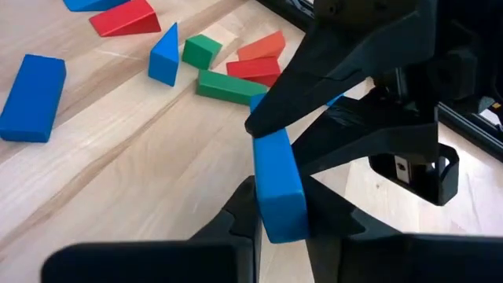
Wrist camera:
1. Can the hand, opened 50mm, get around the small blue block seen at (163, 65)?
Yes.
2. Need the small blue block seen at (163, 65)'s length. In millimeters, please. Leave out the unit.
50
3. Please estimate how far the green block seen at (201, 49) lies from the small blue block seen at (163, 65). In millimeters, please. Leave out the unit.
50
